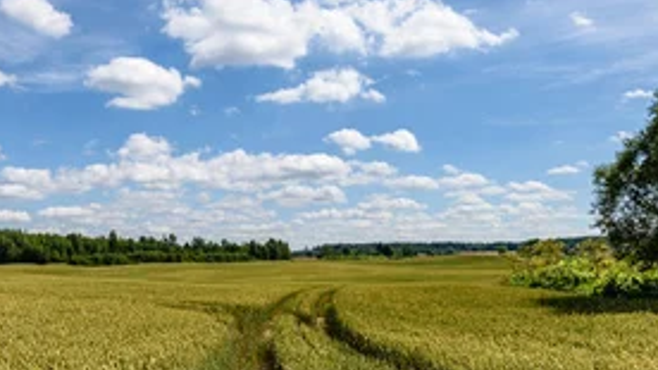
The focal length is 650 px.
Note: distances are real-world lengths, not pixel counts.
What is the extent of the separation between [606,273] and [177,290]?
3299cm

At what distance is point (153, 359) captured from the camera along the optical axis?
12323mm

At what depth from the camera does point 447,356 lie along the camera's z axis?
13.6 meters

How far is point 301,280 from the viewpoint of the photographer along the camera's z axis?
243 feet

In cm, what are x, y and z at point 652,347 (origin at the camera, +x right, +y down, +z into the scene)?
(737, 381, 1594)

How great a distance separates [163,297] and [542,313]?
79.9 feet

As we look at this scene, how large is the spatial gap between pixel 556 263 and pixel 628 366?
6447 centimetres

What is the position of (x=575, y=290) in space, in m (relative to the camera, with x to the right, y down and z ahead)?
(18.52, 8.18, 52.17)

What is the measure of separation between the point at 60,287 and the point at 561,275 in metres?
44.3

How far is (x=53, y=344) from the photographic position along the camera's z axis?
592 inches

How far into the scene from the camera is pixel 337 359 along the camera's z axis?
14.5 metres

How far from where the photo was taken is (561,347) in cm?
1608

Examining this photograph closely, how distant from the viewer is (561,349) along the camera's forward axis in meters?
15.3

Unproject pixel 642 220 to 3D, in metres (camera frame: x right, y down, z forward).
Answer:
(15.67, 1.95, 35.34)

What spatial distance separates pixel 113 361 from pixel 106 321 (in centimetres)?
1156

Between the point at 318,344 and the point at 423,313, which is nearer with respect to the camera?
the point at 318,344

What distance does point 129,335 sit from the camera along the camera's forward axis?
18.0 metres

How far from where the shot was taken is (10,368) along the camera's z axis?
10670 mm

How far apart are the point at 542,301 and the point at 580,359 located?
1008 inches
